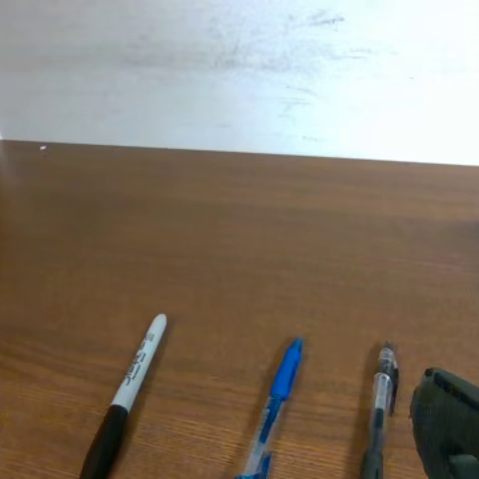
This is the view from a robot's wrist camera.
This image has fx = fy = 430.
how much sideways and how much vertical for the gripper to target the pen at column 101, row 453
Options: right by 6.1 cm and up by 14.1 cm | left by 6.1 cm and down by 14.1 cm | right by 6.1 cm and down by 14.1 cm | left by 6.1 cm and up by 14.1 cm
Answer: left by 6.1 cm and down by 14.1 cm
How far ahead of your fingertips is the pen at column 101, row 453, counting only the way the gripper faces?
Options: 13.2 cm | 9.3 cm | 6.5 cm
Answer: 9.3 cm
